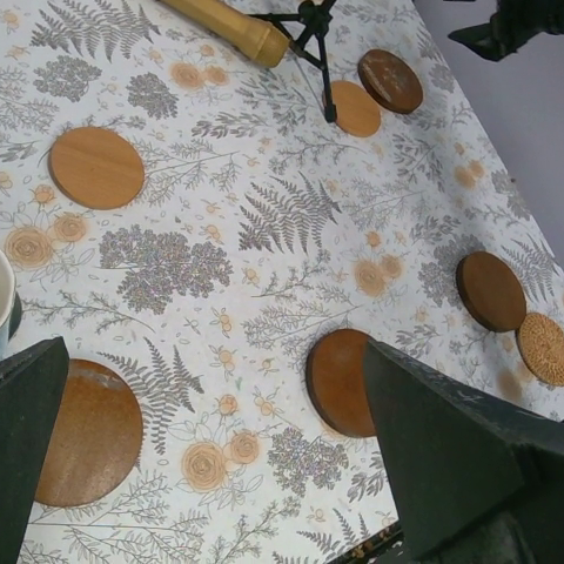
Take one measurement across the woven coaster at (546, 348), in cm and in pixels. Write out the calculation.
Actual size ≈ 9.9 cm
Edge pixels: (531, 313), (560, 386)
Apparent size = sqrt((560 - 531)^2 + (386 - 313)^2) = 79 px
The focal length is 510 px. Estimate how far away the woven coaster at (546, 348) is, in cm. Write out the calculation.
Distance from the camera = focal length * actual size / apparent size = 510 * 9.9 / 79 = 63.9 cm
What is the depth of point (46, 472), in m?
0.37
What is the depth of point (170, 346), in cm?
45.0
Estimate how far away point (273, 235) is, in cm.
54.5
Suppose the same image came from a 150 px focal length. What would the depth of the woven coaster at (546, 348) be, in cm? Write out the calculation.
Distance from the camera = focal length * actual size / apparent size = 150 * 9.9 / 79 = 18.8 cm
